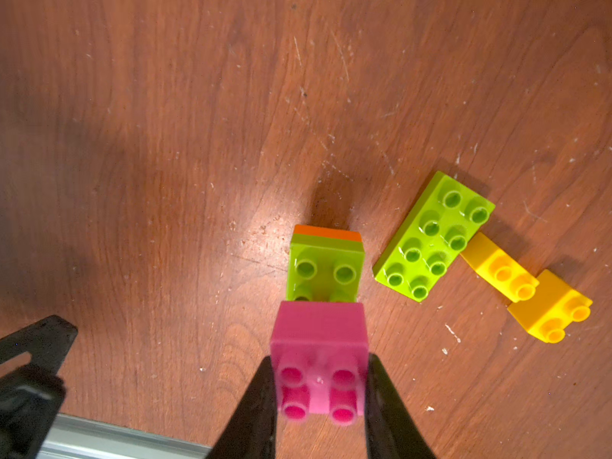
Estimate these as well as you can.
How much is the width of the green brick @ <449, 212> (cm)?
3.4 cm

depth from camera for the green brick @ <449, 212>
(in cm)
13.0 cm

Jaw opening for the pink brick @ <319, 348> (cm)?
3.0 cm

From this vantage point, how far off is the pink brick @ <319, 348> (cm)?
7.8 cm

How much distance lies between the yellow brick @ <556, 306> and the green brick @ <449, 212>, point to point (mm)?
78 mm

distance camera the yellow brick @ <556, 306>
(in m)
0.138 m

